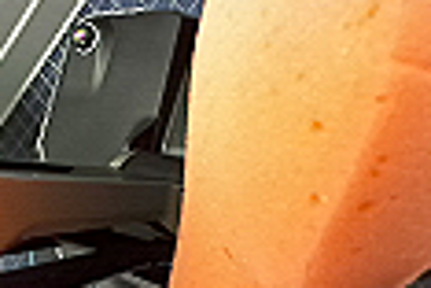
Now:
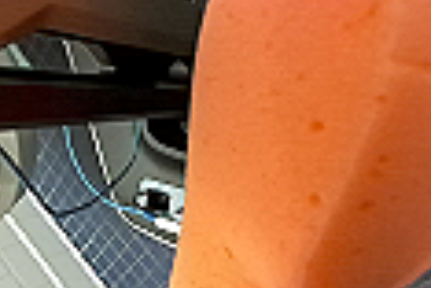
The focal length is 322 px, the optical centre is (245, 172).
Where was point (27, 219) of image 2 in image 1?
out of view
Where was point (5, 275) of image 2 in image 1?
out of view
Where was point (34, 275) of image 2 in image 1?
out of view
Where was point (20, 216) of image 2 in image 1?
out of view
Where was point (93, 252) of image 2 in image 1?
out of view
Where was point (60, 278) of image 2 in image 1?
out of view
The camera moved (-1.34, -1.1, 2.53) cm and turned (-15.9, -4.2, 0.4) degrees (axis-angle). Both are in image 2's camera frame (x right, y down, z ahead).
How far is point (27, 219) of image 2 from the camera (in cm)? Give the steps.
Match in image 1: out of view, so can't triangulate
Depth: about 104.7 cm
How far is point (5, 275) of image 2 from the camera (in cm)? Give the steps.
Match in image 1: out of view, so can't triangulate
Depth: about 90.4 cm
